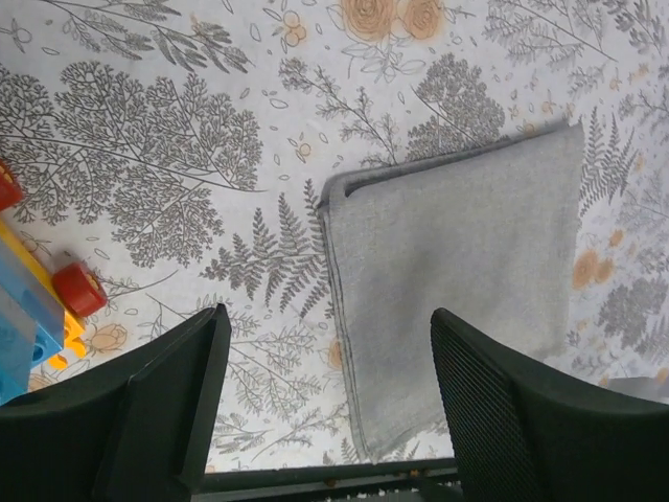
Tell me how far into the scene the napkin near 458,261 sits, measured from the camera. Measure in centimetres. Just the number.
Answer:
37.6
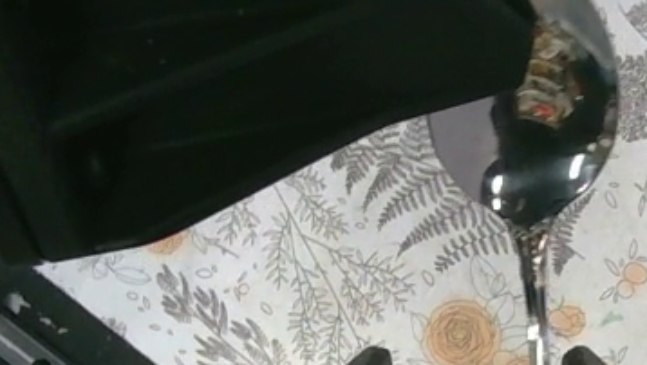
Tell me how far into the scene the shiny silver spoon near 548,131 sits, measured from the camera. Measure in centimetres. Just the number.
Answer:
13.7
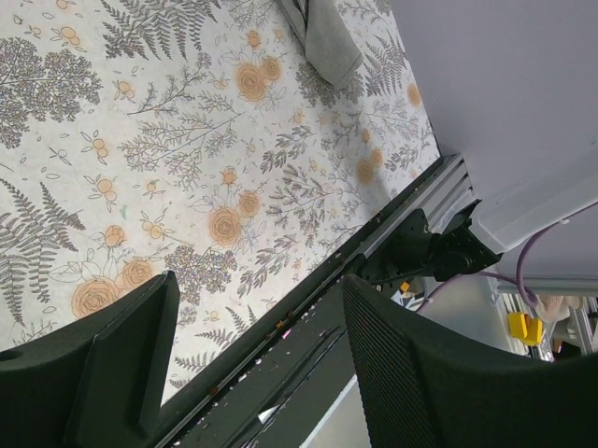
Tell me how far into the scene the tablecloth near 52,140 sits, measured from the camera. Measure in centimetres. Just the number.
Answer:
30.6
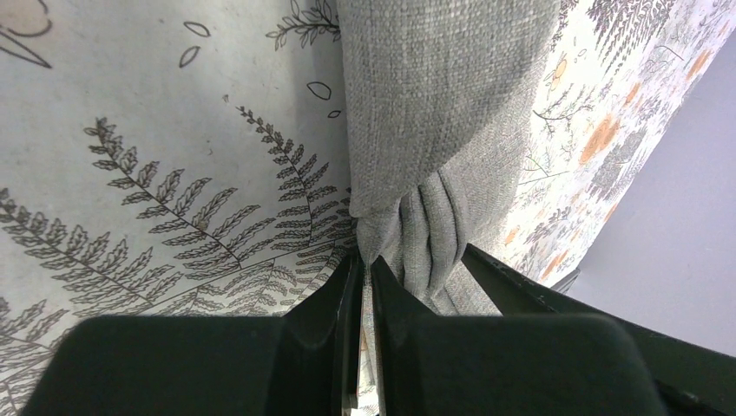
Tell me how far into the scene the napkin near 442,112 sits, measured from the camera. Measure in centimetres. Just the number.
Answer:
10.5
